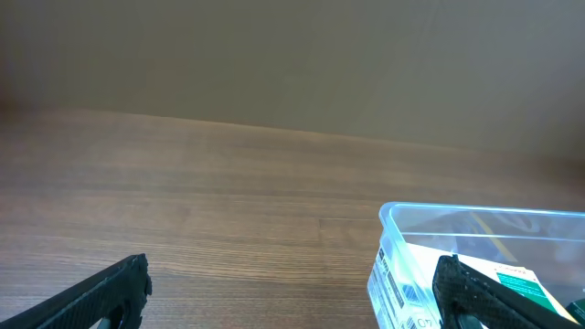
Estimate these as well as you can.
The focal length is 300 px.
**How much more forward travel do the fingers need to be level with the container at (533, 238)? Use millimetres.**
Approximately 166 mm.

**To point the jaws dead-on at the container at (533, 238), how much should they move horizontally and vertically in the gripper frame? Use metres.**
Move 0.246 m to the right and 0.128 m down.

